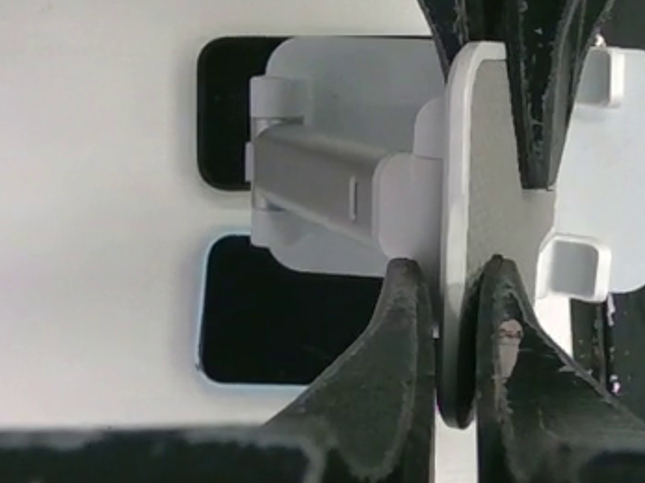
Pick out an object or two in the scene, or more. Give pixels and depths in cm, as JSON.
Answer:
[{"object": "white phone stand", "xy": [610, 164], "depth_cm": 19.7}]

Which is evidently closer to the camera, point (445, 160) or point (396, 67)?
point (445, 160)

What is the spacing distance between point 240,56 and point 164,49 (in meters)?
0.038

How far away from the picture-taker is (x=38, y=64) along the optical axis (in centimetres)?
41.4

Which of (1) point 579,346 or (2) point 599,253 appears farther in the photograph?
(1) point 579,346

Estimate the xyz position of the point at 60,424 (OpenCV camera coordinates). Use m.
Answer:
(-0.119, 0.084, 0.410)

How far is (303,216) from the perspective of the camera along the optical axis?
18.8 cm

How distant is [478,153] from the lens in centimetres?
13.0

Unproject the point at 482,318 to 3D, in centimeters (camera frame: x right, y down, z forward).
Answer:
(2.2, 1.1, 11.1)

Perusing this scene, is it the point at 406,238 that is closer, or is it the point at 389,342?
the point at 389,342

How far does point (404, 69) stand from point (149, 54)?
25.3 centimetres

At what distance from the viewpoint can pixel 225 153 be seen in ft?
1.321

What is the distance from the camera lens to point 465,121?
0.408 feet

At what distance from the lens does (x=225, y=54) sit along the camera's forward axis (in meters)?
0.404

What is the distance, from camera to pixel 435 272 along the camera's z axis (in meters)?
0.139

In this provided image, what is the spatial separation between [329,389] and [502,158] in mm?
69

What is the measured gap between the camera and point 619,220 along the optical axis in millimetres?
201

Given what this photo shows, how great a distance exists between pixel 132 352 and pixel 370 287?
11.6 cm
